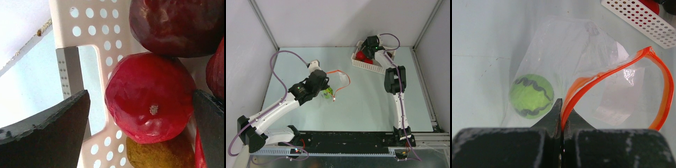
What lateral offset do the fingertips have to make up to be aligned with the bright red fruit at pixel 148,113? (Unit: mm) Right 5mm
